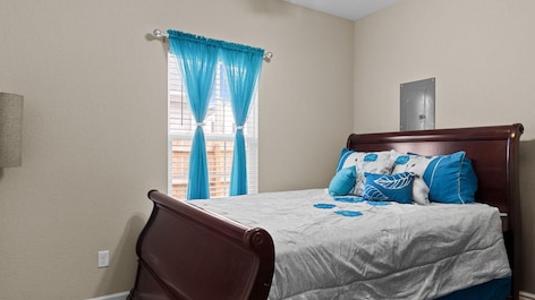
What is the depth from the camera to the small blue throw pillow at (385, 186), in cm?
269.1
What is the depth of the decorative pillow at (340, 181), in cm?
301.3
